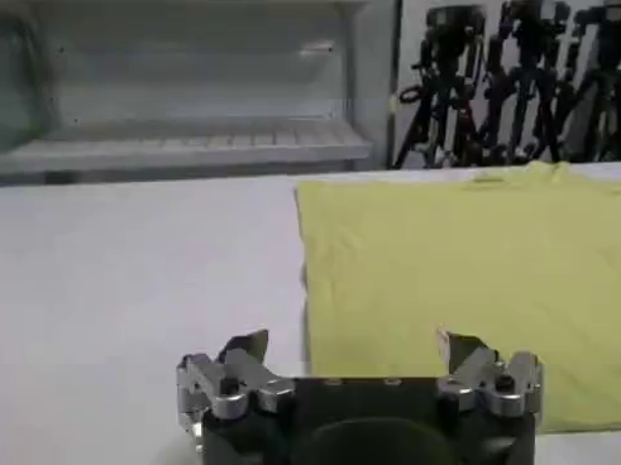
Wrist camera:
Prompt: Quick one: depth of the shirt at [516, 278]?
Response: ~0.356 meters

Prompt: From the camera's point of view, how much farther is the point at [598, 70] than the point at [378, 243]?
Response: ~0.830 meters

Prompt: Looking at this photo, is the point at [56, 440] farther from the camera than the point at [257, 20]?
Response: no

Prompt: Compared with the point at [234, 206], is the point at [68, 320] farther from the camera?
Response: no

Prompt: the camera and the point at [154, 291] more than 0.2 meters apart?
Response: yes

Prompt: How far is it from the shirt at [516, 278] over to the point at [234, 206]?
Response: ~0.326 meters

